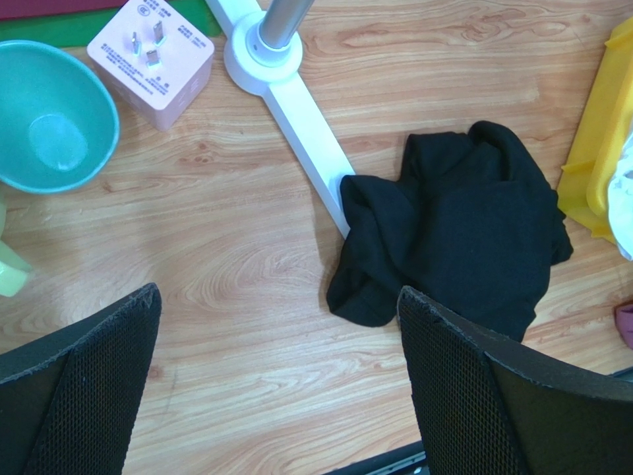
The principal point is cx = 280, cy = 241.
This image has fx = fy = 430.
Input: Give me the signed offset of the teal cup from the camera along each of the axes x right, y up, z backward, in mm.
Output: [-172, 95, -291]
